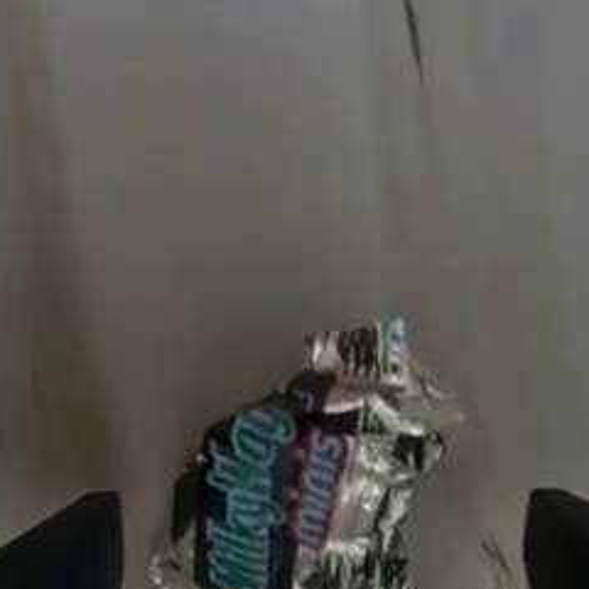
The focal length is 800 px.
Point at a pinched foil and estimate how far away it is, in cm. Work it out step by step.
Pixel: (281, 548)
Opposite edges: (205, 438), (411, 495)
Apparent size = √((411 − 205)² + (495 − 438)²) = 214 px
Actual size ≈ 2.7 cm
Depth = focal length × actual size ÷ apparent size = 800 × 2.7 ÷ 214 = 10.1 cm
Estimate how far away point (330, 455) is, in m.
0.097
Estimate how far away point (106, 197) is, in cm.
10.3
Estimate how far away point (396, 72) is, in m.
0.099
